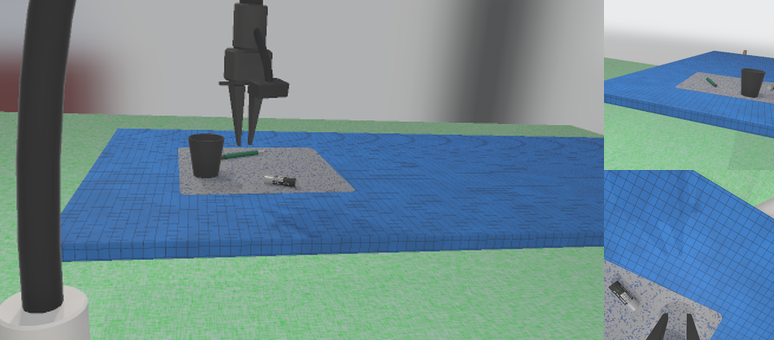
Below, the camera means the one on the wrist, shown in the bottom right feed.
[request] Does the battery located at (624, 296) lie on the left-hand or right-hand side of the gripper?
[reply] I'm going with left.
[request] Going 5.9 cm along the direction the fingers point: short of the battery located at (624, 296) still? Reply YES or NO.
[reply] YES
